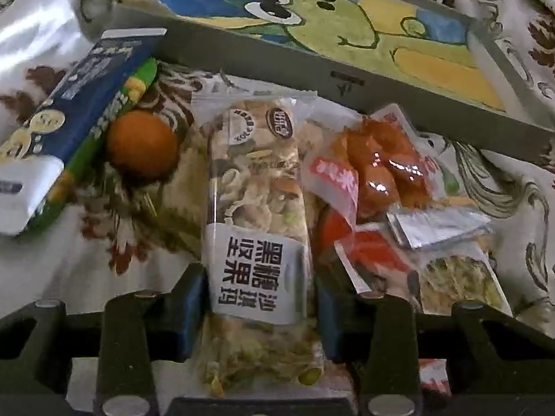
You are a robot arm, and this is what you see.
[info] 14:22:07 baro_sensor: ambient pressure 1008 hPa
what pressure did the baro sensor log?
1008 hPa

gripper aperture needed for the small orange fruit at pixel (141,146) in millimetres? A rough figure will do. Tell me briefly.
38 millimeters

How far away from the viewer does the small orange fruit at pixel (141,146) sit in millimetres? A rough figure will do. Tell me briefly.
I'd say 205 millimeters.

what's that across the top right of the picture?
a grey-edged tray or box with a cartoon picture

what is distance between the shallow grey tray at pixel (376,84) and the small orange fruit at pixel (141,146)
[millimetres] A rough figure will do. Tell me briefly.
That's roughly 167 millimeters.

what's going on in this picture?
a black gripper is reaching around a clear-wrapped snack bar on a patterned cloth, with other snack packets, a small orange ball-like item and a cartoon-decorated item around it.

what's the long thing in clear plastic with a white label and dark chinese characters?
it's a packaged snack bar that looks like it has nuts in it.

